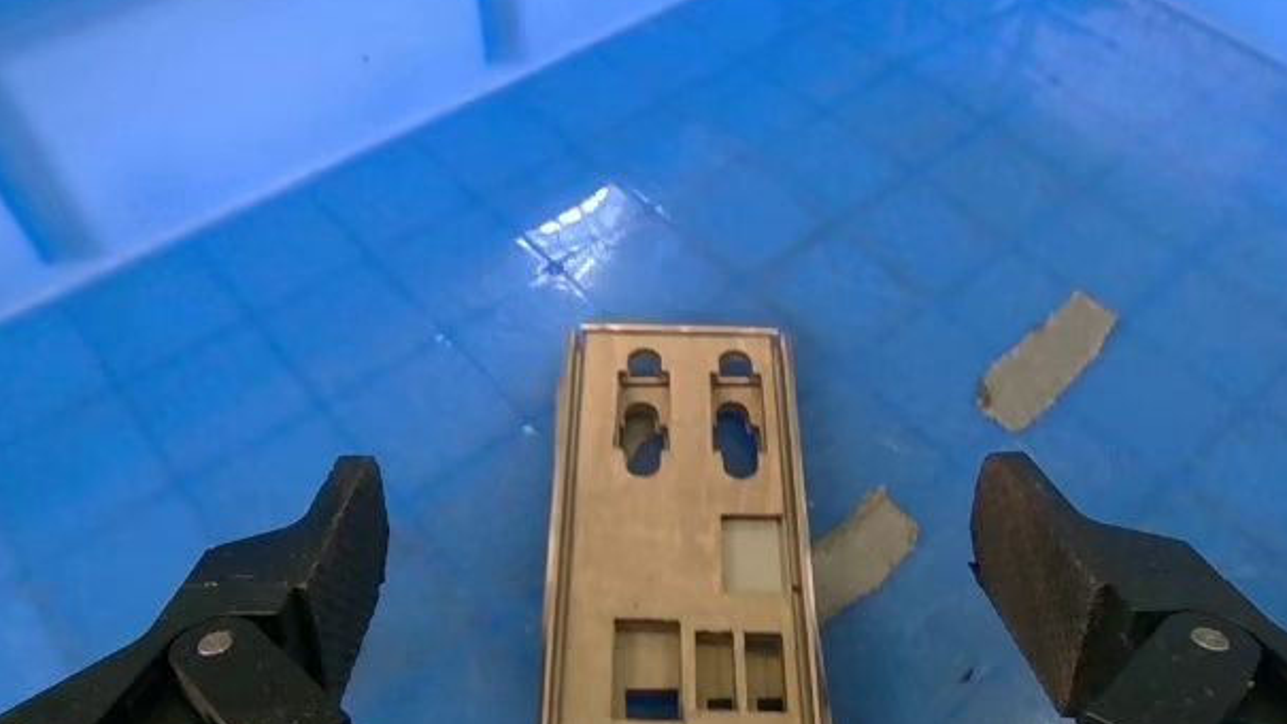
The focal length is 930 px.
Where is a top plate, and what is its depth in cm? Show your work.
Position in the image: (688, 603)
Edges: (545, 597), (813, 597)
Span in the image = 813 − 545 = 268 px
Physical span ≈ 4.6 cm
Depth = focal length × physical span / span in the image = 930 × 4.6 / 268 = 16.0 cm
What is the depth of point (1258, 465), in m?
0.188
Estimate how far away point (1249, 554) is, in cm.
17.6
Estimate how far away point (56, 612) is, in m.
0.162
